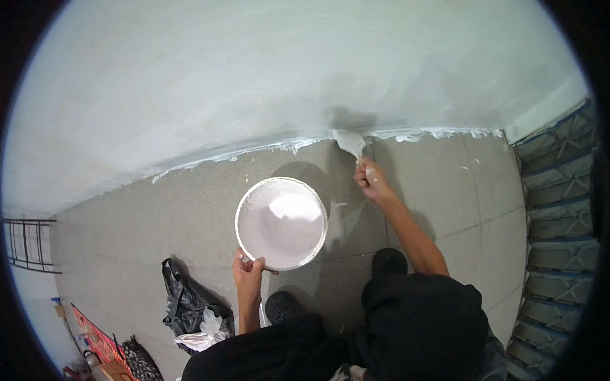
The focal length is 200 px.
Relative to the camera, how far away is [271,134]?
54.9 cm

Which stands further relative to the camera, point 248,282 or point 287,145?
point 287,145

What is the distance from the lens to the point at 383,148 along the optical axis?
22.61 inches

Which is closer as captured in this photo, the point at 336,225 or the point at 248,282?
the point at 248,282

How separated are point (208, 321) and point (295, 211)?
43.4 centimetres

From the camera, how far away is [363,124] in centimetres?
52.3

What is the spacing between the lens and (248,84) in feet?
1.050

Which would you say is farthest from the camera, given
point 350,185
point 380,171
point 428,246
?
point 350,185

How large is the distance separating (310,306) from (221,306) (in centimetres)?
27.7

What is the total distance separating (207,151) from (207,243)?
301mm

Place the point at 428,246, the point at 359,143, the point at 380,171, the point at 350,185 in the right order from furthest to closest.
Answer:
1. the point at 350,185
2. the point at 359,143
3. the point at 380,171
4. the point at 428,246

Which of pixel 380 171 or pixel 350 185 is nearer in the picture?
pixel 380 171

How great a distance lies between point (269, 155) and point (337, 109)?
25.9 cm

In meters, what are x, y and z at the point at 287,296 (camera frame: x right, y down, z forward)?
(-0.050, 0.300, 0.498)

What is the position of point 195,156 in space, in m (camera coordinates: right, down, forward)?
(-0.372, -0.117, 0.587)

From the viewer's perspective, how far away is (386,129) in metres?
0.584

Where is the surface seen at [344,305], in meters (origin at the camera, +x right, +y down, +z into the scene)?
(0.115, 0.338, 0.500)

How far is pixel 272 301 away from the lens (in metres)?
0.489

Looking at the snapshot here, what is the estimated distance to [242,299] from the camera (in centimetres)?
32.6

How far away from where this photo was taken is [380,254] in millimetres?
515

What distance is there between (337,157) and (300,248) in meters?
0.287

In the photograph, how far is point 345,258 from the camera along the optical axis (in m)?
0.530

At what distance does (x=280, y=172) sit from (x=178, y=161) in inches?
15.06
